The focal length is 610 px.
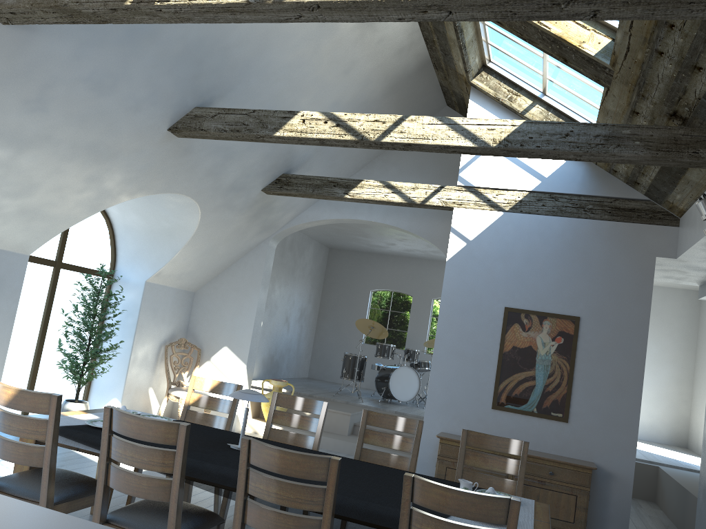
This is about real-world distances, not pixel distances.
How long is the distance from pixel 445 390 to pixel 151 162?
3.72m

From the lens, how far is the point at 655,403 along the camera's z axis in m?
11.5

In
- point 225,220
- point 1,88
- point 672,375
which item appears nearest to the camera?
point 1,88

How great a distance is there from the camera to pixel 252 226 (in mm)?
8104

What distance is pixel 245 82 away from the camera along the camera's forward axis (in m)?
5.56

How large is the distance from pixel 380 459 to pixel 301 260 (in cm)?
825

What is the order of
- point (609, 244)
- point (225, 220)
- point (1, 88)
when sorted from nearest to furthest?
1. point (1, 88)
2. point (609, 244)
3. point (225, 220)

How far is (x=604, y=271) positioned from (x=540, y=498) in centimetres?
229

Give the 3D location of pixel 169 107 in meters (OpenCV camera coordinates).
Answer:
(-1.59, -1.36, 5.30)

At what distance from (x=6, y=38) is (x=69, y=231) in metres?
3.56

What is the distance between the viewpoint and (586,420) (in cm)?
593

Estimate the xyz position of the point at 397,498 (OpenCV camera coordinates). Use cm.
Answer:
(23, 120, 314)

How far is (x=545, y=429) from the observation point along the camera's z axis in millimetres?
6025

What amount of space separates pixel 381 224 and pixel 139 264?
10.5 ft

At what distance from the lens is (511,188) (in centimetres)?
651

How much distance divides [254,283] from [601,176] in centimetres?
473

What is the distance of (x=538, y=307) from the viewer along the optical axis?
6233 millimetres

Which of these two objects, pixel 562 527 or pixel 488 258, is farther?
pixel 488 258

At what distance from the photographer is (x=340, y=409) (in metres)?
8.89

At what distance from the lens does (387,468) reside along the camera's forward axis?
3.87m

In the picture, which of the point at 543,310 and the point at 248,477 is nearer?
the point at 248,477

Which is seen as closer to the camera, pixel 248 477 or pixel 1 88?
pixel 248 477

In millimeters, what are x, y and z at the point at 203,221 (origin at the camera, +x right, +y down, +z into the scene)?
(-1776, -513, 7277)
